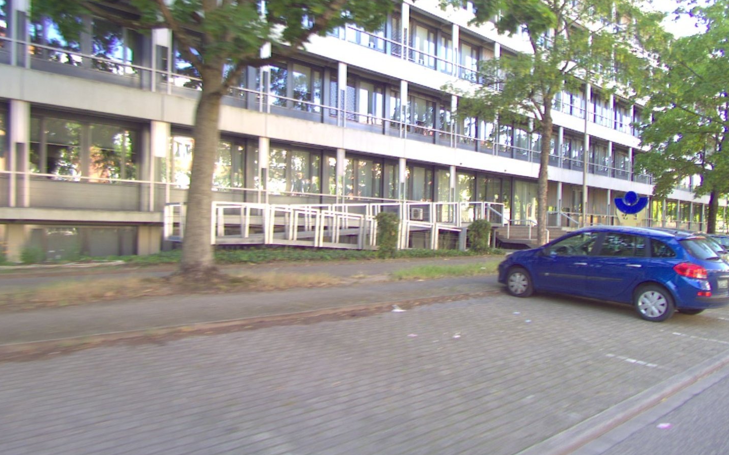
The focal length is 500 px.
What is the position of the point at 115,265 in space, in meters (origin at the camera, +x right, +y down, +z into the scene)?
(-5.80, 0.84, 11.48)

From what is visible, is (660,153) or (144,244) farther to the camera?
(660,153)

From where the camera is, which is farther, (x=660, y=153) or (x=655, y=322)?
(x=660, y=153)

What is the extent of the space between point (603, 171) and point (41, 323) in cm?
4159

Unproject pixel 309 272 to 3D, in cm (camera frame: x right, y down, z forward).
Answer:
(-133, 103, 1203)

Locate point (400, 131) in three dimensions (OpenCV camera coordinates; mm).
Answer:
(1669, -4336, 23720)

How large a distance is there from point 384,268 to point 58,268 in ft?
25.6

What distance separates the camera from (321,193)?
2062 cm

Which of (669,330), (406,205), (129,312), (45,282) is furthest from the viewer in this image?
(406,205)

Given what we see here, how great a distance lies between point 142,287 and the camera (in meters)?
7.88

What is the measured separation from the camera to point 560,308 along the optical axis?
903 centimetres

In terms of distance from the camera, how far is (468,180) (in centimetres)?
2963

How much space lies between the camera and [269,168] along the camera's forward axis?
20.5 meters

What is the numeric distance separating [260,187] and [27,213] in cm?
829

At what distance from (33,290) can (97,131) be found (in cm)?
1017

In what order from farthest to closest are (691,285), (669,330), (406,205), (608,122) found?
(608,122) → (406,205) → (691,285) → (669,330)

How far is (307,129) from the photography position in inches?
790

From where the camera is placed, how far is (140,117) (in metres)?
15.9

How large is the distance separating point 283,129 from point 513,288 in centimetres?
1183

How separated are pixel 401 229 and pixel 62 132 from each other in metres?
11.6

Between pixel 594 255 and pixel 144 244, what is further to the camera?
pixel 144 244

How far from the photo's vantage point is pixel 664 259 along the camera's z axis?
8337 millimetres

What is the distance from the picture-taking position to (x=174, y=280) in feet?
27.4
